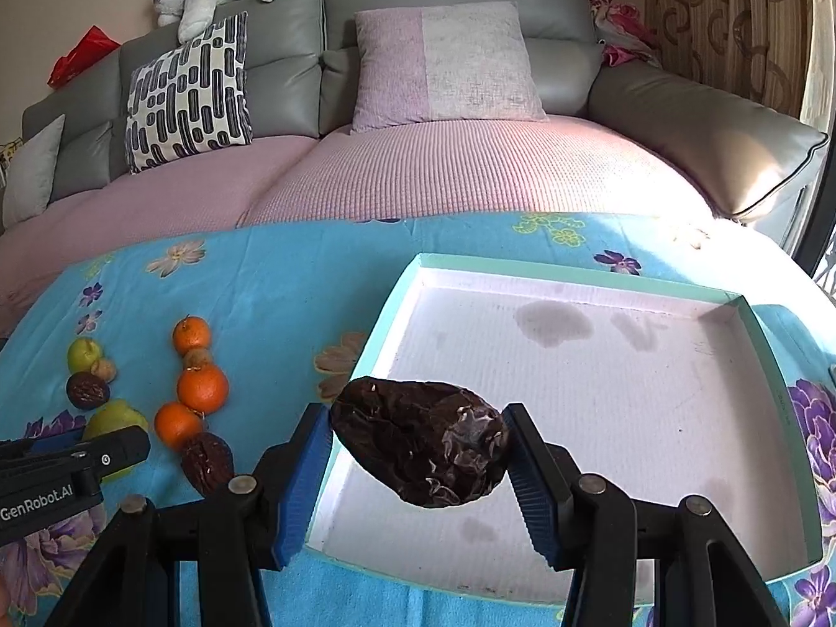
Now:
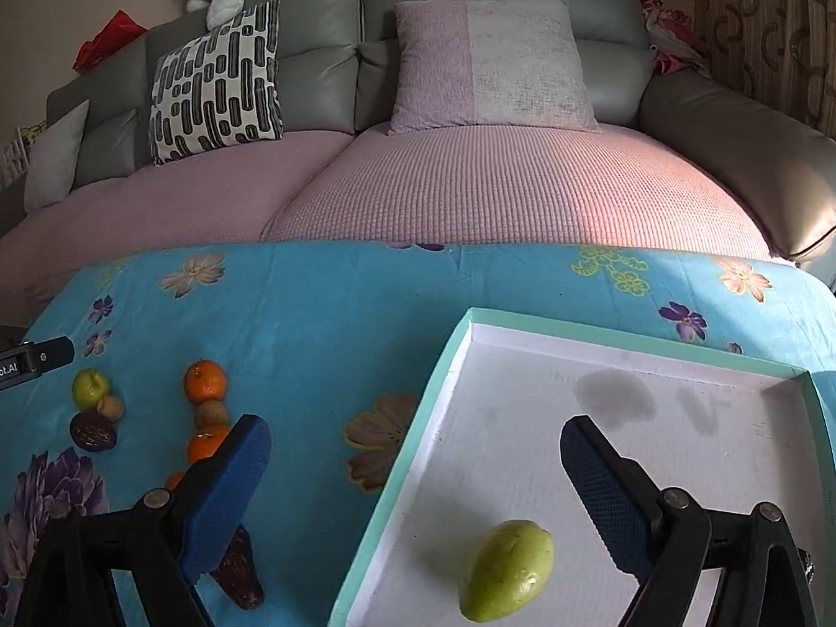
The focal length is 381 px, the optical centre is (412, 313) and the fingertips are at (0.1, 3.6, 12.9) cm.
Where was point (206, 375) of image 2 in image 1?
[193, 328]
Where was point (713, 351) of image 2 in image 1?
[644, 279]
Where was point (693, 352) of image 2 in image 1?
[625, 281]
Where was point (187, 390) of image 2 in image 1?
[175, 342]
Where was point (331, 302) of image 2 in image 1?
[301, 266]
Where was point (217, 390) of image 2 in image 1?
[203, 340]
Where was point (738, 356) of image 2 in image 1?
[669, 283]
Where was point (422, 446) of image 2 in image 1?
[379, 365]
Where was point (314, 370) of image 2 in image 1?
[288, 318]
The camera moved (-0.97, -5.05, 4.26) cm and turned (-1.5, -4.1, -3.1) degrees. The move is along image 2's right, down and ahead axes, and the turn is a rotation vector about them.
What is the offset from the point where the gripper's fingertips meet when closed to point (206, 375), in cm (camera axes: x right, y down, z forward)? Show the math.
In image 1: (193, 328)
Lens distortion: too large to triangulate
Estimated depth: about 24.7 cm
Right of the camera: about -15.0 cm
Down from the camera: about 4.5 cm
Offset = (right, down, depth) - fingertips = (-15.0, 4.5, 24.7) - (0.1, 3.6, 12.9) = (-15.1, 0.9, 11.8) cm
Between the fingers? no
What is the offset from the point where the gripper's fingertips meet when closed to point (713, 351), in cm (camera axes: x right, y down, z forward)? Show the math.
In image 1: (644, 279)
Lens distortion: too large to triangulate
Estimated depth: about 20.4 cm
Right of the camera: about 21.0 cm
Down from the camera: about 2.6 cm
Offset = (right, down, depth) - fingertips = (21.0, 2.6, 20.4) - (0.1, 3.6, 12.9) = (20.9, -1.0, 7.5) cm
Between the fingers? no
